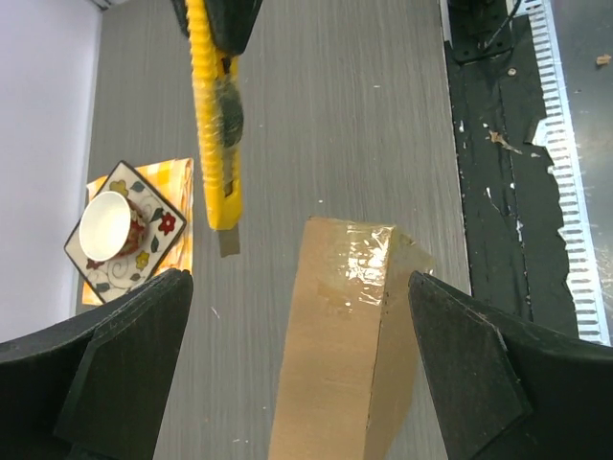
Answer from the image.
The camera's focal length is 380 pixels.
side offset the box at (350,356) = Right by 30 millimeters.
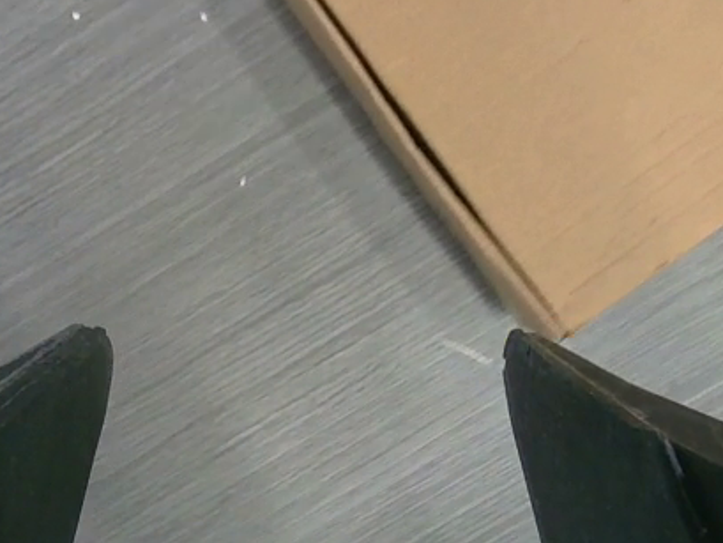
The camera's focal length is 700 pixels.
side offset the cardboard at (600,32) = Right by 100 millimeters.
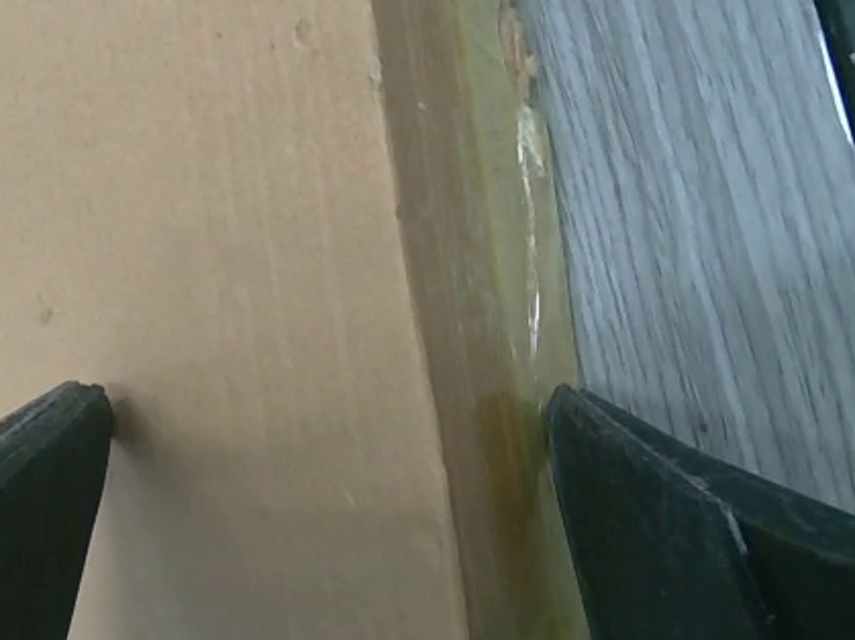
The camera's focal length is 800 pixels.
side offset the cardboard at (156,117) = Left by 32 millimeters.
